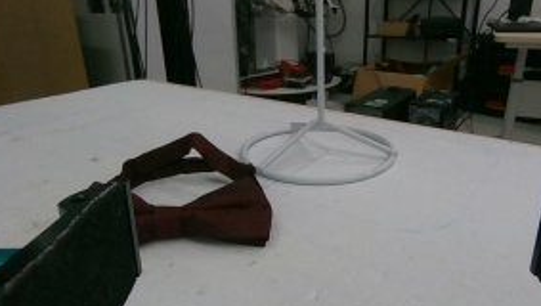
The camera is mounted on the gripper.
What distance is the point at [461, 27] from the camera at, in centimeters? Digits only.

261.2

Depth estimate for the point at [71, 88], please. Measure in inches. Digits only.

81.0

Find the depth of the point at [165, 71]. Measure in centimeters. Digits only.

160.5

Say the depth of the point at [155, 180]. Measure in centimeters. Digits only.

32.8

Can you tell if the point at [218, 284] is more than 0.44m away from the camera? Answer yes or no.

no

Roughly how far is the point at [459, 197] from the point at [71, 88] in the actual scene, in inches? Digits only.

83.0

